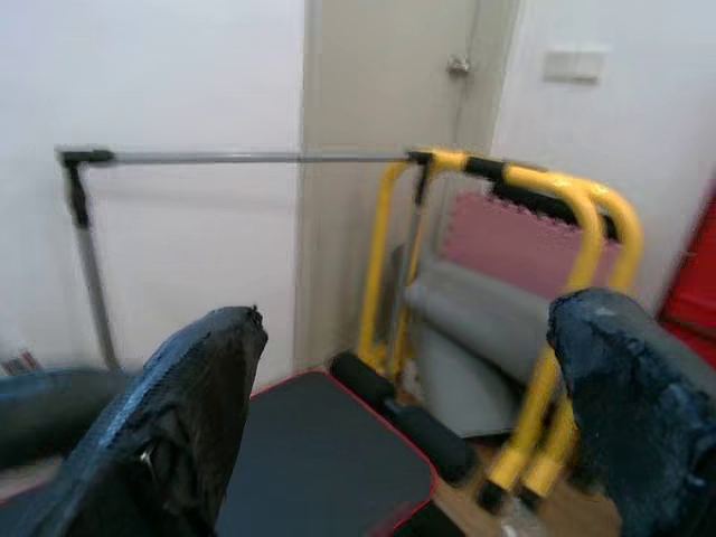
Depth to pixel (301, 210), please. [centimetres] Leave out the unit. 106
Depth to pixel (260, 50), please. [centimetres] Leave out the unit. 87
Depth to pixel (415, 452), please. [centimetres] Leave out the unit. 60
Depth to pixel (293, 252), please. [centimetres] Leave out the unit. 109
